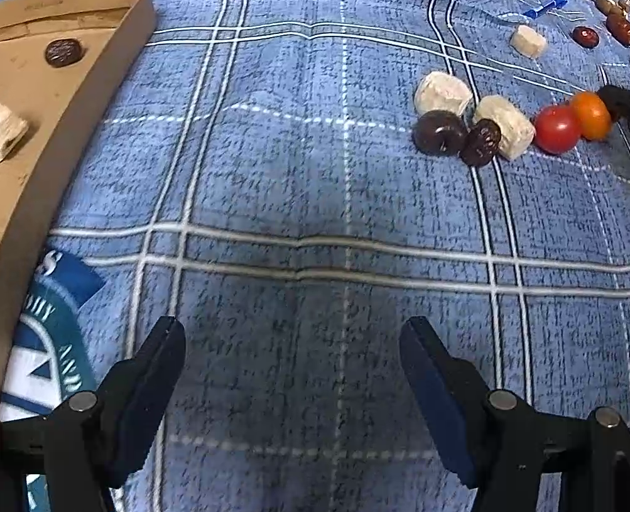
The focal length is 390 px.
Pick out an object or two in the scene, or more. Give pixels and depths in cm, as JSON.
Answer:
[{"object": "cardboard tray", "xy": [0, 200], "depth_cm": 15.6}]

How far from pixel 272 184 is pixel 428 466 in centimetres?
13.8

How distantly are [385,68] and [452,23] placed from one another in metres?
0.097

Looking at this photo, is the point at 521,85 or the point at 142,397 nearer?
the point at 142,397

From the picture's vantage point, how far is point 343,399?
140 mm

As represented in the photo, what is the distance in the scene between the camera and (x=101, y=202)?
164 millimetres

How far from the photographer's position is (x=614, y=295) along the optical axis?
0.164 m

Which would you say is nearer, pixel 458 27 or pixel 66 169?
pixel 66 169

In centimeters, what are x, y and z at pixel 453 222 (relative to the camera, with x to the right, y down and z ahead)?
(6.5, -1.5, 17.4)

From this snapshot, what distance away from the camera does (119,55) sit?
178 millimetres

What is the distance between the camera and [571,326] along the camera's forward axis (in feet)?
0.514

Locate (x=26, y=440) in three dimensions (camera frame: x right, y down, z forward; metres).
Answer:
(-0.060, 0.041, 0.058)

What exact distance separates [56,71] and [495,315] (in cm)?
29.7

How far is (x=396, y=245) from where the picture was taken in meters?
0.166

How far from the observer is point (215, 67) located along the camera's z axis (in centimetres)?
20.4

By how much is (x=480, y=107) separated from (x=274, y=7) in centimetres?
16.0

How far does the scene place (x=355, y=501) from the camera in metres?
0.124

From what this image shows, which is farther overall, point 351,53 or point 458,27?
point 458,27
